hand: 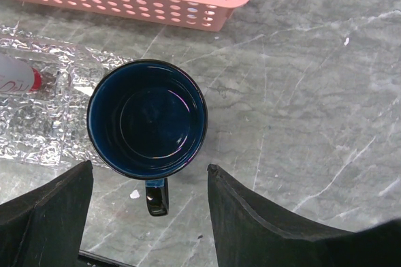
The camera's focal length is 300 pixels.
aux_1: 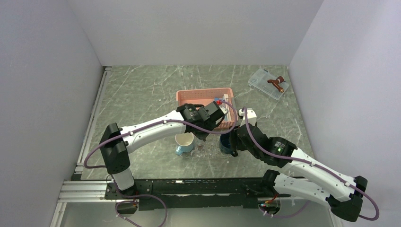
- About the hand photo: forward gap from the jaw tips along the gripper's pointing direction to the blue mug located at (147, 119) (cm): 11.8
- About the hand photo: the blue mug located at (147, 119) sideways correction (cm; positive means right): -0.7
